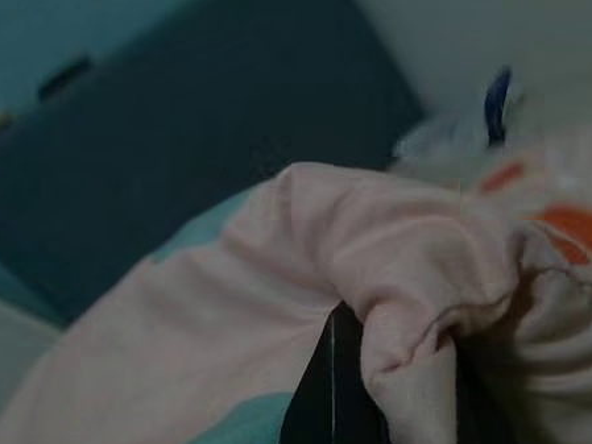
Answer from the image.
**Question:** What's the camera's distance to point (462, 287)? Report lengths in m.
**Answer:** 0.081 meters

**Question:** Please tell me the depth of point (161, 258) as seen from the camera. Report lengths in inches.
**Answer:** 6.7 inches

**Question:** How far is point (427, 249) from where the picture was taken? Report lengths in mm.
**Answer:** 89 millimeters

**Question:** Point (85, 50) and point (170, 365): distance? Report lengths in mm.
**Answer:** 999 millimeters

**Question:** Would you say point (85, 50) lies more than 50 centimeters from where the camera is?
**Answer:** yep

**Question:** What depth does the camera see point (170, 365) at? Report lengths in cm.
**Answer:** 14.8 centimeters

